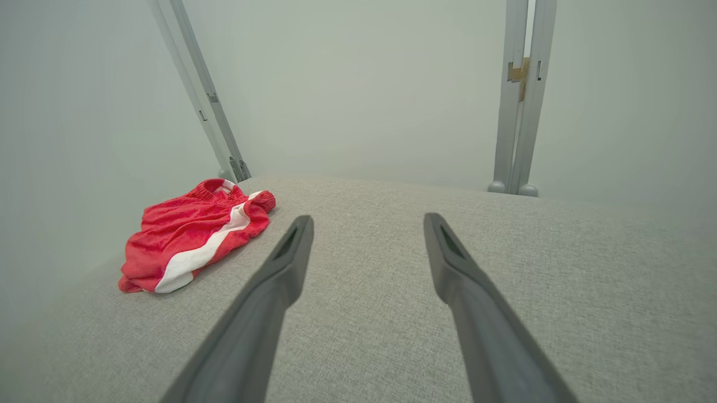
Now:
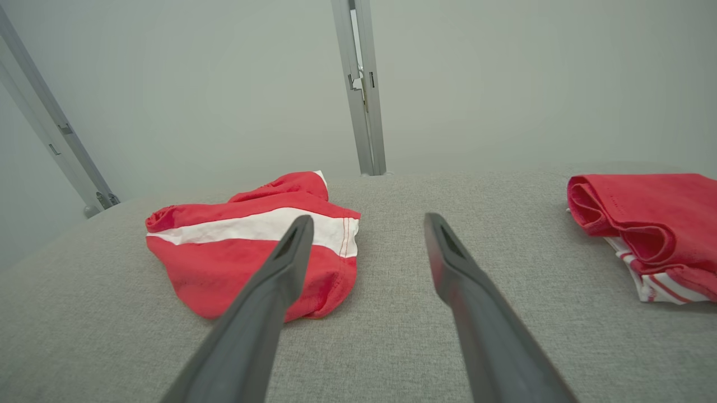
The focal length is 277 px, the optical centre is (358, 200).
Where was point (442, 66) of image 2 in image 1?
[648, 61]
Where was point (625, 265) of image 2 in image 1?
out of view
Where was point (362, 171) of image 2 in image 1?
[495, 177]
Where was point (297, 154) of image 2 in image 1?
[421, 148]
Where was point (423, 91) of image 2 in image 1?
[611, 91]
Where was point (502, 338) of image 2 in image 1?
on the gripper
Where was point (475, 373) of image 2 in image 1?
on the gripper
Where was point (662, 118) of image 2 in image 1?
out of view
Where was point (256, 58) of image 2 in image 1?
[400, 39]
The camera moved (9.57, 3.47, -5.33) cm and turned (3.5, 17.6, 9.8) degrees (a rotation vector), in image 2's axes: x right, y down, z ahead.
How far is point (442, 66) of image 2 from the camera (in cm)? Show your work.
In image 1: (648, 61)
Lens distortion: too large to triangulate
Estimated depth ≈ 62.1 cm
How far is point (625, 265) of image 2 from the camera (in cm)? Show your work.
In image 1: out of view, so can't triangulate
Estimated depth ≈ 22.9 cm
